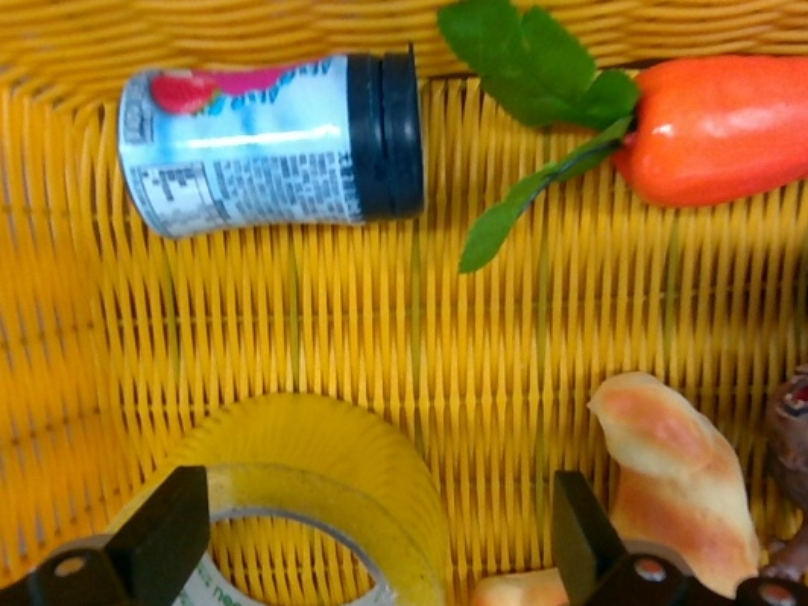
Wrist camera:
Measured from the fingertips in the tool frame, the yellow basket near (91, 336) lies 10.9 cm to the left, 3.0 cm up and 5.2 cm forward.
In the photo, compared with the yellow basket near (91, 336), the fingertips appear lower.
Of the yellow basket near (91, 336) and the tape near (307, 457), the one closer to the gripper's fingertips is the tape.
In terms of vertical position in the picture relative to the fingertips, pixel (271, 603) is further down.
